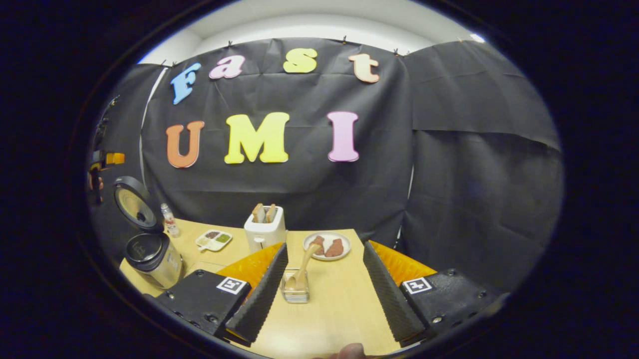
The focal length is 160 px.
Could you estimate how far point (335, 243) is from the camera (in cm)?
65.3

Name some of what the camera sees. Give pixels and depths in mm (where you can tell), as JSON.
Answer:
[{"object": "counter", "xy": [339, 314]}, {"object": "holder", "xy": [293, 294], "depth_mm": 322}]

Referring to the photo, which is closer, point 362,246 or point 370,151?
point 362,246

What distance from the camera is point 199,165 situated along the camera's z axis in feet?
2.446

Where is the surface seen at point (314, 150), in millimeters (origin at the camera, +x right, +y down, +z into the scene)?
(-38, -198, 848)

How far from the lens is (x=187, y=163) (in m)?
0.707

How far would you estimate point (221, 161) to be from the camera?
0.783 metres

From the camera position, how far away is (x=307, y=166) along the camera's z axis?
0.860 m

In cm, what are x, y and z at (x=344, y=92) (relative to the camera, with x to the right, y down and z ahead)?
(13.8, -60.8, 80.9)

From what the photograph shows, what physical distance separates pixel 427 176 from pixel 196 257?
125.9 centimetres

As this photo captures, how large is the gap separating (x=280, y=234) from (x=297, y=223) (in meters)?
0.320

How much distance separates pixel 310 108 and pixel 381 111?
43.1cm

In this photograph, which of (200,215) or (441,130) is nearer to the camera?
(441,130)

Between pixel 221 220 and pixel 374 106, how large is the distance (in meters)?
1.202

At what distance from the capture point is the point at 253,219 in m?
0.580

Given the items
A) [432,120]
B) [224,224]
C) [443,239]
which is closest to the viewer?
[443,239]

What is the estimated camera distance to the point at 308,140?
33.00 inches

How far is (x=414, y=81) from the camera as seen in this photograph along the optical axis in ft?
2.492
